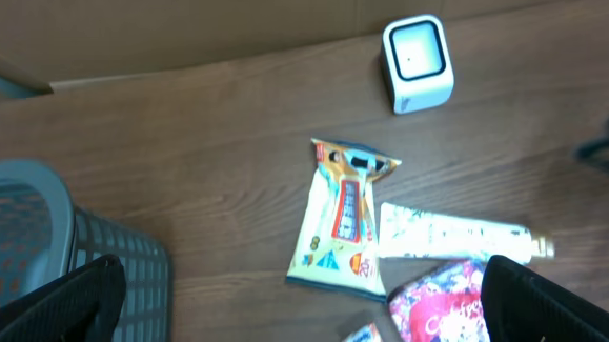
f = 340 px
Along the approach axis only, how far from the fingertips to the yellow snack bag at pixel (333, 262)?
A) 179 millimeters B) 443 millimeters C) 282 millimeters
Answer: C)
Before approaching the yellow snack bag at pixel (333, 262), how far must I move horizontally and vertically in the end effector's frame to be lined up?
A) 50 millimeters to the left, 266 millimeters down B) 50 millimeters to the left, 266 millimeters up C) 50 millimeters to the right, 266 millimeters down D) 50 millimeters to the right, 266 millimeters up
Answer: C)
